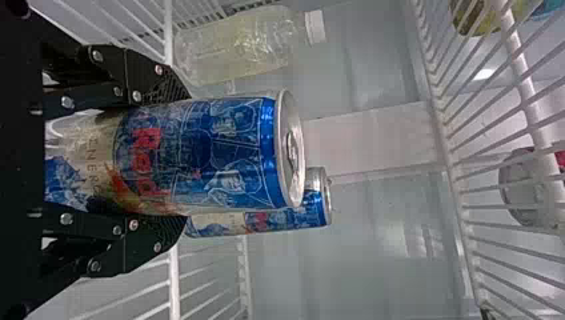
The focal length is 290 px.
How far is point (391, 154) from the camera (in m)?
0.382
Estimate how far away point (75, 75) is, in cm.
11.8
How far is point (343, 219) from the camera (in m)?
0.399
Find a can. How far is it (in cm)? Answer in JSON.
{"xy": [169, 158], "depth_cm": 12.7}
